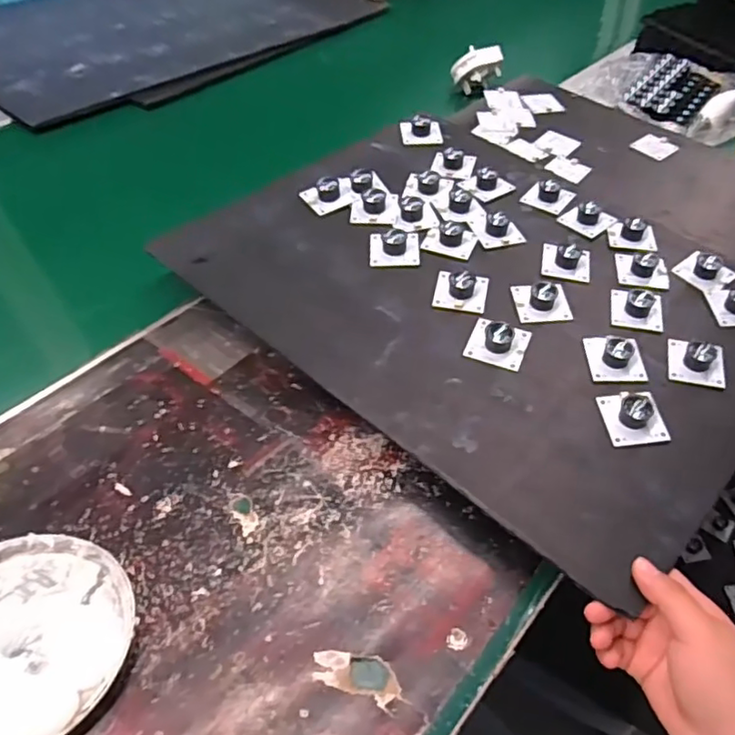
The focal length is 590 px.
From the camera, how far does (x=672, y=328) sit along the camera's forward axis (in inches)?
18.03

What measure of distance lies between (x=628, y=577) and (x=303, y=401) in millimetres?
271

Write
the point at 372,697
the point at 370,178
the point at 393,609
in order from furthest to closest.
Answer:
1. the point at 370,178
2. the point at 393,609
3. the point at 372,697

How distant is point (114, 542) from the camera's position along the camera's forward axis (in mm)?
399

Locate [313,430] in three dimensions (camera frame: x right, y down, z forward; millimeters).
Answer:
(-38, 50, 453)

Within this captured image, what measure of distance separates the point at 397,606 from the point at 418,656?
0.033 m

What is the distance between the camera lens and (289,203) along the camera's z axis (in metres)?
0.591

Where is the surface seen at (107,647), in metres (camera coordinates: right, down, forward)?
(-0.146, 0.162, 0.349)

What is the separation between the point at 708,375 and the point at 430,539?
24.8 cm

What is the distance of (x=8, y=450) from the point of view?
454 mm

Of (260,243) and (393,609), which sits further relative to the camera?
(260,243)

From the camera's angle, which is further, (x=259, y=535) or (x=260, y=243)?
(x=260, y=243)

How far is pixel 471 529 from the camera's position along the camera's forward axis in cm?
38.8

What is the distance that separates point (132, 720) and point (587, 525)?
0.280 metres

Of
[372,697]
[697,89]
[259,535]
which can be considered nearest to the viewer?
[372,697]

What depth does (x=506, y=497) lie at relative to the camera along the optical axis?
1.191 feet

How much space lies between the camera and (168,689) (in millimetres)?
334

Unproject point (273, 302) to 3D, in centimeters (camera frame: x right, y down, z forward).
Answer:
(-7.2, -5.0, 50.5)

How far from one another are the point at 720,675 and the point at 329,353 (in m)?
0.332

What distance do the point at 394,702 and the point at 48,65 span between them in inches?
35.32

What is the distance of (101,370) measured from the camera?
506 millimetres

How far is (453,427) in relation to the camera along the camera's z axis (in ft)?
1.325

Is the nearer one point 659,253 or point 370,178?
point 659,253
